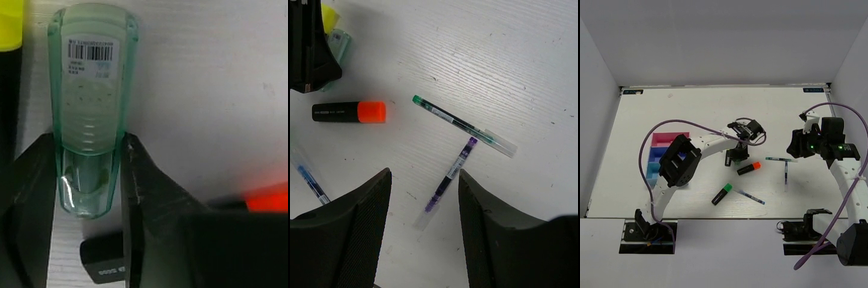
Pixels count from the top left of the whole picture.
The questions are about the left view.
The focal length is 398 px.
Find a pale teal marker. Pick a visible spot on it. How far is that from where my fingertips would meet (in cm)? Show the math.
Where the fingertips would meet: pixel (89, 142), depth ≈ 14.9 cm
Pale teal marker: pixel (91, 95), depth ≈ 12.6 cm
Forward = object depth - fingertip depth = 12.6 - 14.9 = -2.3 cm
Right of the fingertips ≈ 0.2 cm
Down from the fingertips ≈ -1.7 cm
Straight-line distance = √(forward² + right² + down²) = √((-2.3)² + 0.2² + (-1.7)²) = 2.9 cm
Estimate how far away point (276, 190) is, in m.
0.16
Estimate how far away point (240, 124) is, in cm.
14.5
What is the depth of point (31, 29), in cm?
12.7
